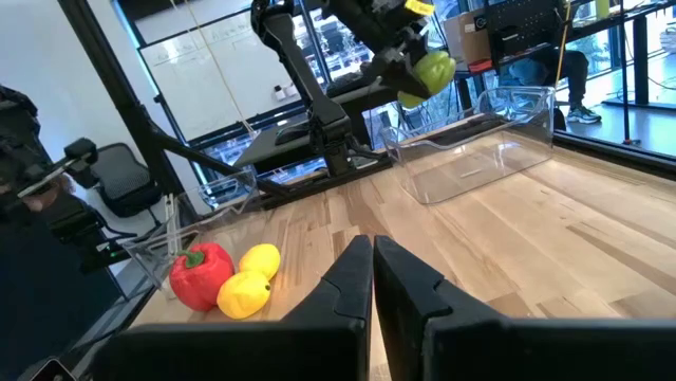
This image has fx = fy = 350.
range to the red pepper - 436 mm
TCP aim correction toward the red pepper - 190 mm to the left and 189 mm down
